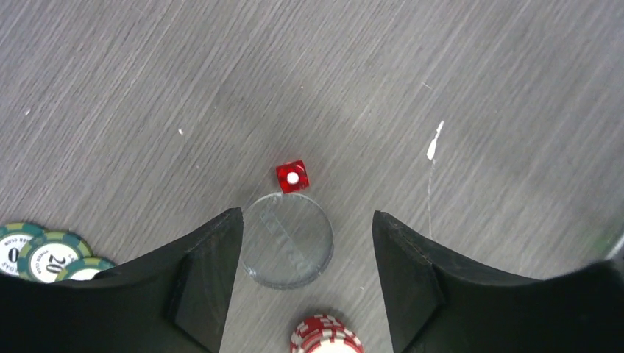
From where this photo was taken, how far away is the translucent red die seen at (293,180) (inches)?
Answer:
7.4 in
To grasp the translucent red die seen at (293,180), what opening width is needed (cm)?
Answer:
1.8 cm
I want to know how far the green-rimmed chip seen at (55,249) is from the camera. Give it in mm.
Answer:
193 mm
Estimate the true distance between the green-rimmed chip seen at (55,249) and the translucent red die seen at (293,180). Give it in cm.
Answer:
15.2 cm
